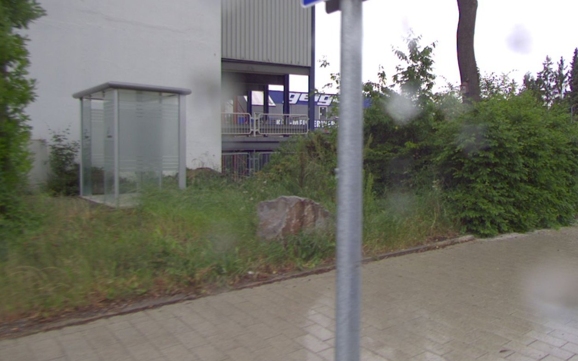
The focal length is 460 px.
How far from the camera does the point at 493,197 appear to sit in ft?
25.6

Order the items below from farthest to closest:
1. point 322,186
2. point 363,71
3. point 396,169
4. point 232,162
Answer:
point 232,162
point 396,169
point 322,186
point 363,71

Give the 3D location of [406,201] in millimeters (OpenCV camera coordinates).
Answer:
(1962, 337, 7484)

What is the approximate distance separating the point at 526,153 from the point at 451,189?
1.54 metres

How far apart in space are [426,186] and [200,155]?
7.55 metres

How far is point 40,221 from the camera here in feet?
20.2

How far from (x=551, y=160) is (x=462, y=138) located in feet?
6.05

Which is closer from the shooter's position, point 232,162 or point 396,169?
point 396,169

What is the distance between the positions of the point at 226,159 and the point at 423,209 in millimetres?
23392

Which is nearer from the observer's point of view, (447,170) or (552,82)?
(447,170)

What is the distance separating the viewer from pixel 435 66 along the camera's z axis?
31.3 feet

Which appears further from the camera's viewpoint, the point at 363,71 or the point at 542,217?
the point at 542,217

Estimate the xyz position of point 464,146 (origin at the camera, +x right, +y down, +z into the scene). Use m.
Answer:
(3.23, -0.59, 8.14)

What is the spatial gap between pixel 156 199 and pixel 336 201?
125 inches

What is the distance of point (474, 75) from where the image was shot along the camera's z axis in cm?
1230

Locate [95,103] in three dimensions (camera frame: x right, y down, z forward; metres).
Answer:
(-4.95, -1.91, 12.10)

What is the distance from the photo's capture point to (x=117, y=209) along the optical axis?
8.11 meters

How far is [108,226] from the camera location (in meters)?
6.85

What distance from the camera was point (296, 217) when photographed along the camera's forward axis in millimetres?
6153

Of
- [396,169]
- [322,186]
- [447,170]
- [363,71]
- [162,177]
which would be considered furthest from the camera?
[162,177]

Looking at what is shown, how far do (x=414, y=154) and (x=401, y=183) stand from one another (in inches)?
28.1

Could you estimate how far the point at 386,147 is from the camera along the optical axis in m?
9.72

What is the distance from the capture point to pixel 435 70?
9348 millimetres
